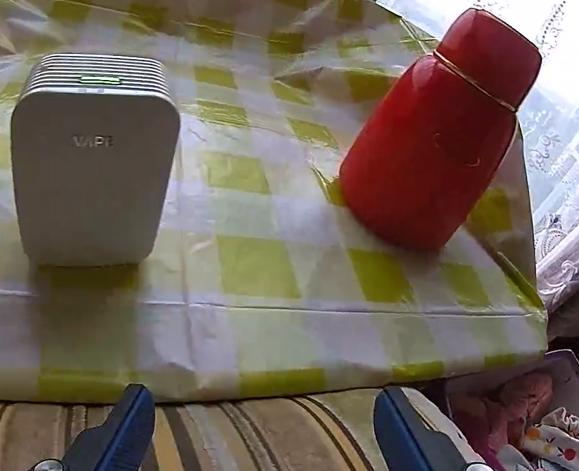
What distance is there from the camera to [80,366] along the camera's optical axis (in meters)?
0.18

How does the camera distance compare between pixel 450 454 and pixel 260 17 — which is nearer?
pixel 450 454

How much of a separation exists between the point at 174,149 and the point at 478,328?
1.001ft

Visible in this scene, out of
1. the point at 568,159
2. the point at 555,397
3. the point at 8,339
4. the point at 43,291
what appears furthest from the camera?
the point at 568,159

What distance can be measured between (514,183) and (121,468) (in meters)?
0.51

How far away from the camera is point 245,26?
22.65 inches

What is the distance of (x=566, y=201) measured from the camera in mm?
1091

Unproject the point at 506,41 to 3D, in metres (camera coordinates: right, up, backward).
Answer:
(0.178, 0.163, -0.266)

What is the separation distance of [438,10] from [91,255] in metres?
0.81

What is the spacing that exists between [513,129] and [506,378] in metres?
0.30

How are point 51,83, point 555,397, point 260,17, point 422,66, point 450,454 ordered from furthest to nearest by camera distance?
point 260,17 → point 555,397 → point 422,66 → point 51,83 → point 450,454

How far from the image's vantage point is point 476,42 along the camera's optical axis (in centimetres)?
27.6

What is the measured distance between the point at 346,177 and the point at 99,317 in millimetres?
264

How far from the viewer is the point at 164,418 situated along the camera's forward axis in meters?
0.18

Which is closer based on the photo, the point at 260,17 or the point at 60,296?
the point at 60,296

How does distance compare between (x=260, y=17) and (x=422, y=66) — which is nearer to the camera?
(x=422, y=66)

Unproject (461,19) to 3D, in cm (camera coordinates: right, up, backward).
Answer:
(15.0, 19.0, -28.8)

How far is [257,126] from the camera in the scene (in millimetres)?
440

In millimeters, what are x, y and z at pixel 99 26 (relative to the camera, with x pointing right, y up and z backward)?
(-260, 306, -468)

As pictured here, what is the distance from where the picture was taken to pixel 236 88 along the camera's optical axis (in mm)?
500

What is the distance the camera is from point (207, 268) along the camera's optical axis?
0.27 metres

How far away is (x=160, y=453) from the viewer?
0.15m

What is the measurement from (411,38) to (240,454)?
65.7 centimetres
